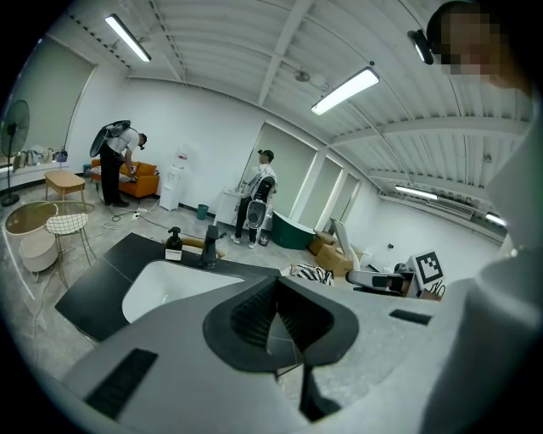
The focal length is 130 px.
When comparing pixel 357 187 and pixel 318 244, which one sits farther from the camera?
pixel 357 187

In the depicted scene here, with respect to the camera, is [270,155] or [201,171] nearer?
[270,155]

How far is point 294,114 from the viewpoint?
7.714 feet

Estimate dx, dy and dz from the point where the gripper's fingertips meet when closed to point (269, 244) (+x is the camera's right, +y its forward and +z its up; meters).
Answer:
(-0.090, 2.526, -0.556)

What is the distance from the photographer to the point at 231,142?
8.054 feet

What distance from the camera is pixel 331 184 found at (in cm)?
342.3

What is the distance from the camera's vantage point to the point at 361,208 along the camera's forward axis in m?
3.846

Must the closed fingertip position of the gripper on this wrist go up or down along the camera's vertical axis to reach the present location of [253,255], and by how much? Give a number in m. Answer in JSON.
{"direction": "down", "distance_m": 0.607}

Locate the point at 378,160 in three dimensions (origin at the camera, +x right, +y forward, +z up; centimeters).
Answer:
(263.8, 252.2, 137.9)

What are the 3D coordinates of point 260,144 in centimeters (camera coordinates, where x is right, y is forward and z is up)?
(-30.1, 268.4, 162.1)

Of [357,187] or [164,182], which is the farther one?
[357,187]

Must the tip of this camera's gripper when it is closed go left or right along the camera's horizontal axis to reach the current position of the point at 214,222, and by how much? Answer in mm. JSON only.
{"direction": "left", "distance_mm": 1155}

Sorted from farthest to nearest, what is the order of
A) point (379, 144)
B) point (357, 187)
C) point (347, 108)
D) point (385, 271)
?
point (357, 187), point (385, 271), point (379, 144), point (347, 108)

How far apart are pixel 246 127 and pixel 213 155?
0.942 m

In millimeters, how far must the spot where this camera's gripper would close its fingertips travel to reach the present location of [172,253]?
508

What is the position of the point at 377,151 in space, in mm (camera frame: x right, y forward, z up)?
(2322, 2195, 1431)

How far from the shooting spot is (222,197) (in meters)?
2.281

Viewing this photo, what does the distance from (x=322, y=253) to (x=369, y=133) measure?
250.0 centimetres

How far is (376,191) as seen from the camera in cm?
386.0

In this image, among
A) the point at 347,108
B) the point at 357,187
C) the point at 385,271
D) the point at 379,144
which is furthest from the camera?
the point at 357,187

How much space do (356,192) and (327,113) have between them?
2.719m

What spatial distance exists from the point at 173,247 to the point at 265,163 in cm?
189.9

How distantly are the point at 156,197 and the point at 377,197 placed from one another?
6642mm

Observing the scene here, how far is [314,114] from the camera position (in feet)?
6.982

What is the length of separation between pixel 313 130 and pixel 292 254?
9.306 ft

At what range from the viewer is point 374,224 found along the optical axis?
3996mm

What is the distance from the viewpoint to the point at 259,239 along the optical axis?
2.594 metres
